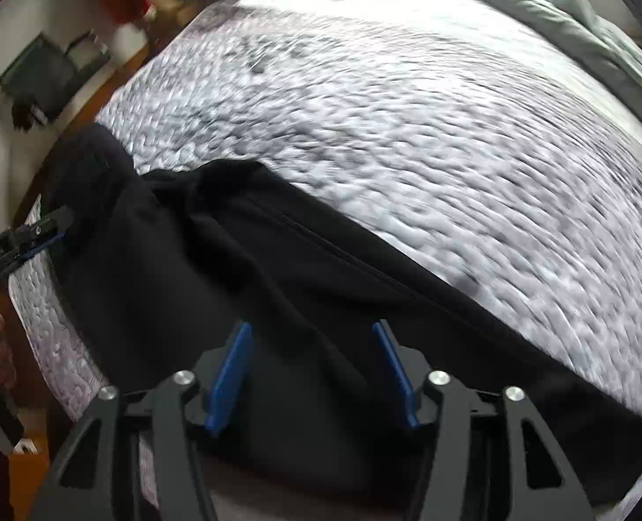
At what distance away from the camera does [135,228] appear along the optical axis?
176 mm

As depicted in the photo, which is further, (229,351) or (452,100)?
(452,100)

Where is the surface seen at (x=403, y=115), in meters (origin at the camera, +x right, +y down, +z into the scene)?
(0.078, -0.137, 0.223)

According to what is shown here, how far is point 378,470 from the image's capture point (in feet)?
0.353

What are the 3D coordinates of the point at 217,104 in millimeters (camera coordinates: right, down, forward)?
(-115, -177, 255)

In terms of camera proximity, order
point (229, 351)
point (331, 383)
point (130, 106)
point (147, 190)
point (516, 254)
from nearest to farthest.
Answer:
point (229, 351) → point (331, 383) → point (516, 254) → point (147, 190) → point (130, 106)

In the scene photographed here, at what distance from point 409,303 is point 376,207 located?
7.5cm

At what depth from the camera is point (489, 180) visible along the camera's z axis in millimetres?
186

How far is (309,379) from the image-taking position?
0.132 m

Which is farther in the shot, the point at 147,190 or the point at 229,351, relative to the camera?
the point at 147,190

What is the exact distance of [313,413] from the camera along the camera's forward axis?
0.399 feet

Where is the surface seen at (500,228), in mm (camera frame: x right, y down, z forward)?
(135, -24, 172)

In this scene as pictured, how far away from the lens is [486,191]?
0.183 m

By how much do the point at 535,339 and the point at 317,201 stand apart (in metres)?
0.189

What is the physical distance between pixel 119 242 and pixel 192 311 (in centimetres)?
9.7

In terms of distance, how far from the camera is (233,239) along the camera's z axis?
177mm

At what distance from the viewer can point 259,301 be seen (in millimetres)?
154

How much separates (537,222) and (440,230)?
9.4 cm

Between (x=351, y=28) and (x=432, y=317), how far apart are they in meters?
0.440

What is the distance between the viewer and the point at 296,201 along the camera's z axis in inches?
7.55

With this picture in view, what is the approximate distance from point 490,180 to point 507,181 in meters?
0.019

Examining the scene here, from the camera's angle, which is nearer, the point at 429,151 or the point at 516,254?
the point at 516,254

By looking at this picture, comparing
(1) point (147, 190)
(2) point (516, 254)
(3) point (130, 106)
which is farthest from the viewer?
(3) point (130, 106)
